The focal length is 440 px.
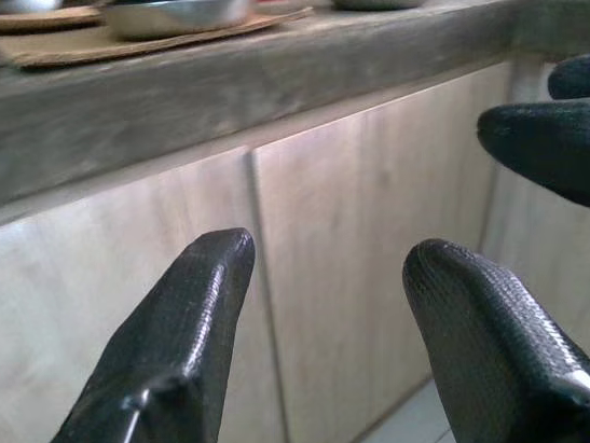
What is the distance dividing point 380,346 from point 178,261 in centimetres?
75.0

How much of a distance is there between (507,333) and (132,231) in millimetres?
370

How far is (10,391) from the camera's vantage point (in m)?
0.39

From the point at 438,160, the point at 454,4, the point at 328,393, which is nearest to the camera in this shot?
the point at 454,4

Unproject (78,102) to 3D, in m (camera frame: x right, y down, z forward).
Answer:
(-0.159, -0.087, 0.319)

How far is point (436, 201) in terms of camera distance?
68.3 centimetres

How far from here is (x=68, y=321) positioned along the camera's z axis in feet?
1.28

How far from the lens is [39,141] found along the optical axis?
0.31 metres

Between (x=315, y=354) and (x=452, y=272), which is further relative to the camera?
(x=315, y=354)

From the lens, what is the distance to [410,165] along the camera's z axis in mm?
602

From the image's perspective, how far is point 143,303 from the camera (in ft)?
0.23

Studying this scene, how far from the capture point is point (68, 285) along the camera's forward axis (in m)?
0.38

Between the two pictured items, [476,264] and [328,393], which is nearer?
[476,264]

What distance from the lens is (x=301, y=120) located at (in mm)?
454

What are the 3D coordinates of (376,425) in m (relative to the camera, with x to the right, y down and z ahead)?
(0.169, 0.420, 0.915)

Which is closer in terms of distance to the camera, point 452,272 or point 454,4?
point 452,272

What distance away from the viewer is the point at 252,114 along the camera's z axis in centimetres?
41.4

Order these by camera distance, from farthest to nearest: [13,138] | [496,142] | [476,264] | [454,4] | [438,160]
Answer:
1. [438,160]
2. [454,4]
3. [13,138]
4. [496,142]
5. [476,264]

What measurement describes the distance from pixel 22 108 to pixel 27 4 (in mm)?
459

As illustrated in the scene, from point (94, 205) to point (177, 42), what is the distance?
15.4 cm

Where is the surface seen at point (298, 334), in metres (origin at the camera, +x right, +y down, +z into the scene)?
(0.005, 0.155, 0.608)

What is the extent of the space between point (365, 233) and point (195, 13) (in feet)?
1.16

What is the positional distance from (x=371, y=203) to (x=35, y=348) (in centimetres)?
40.5
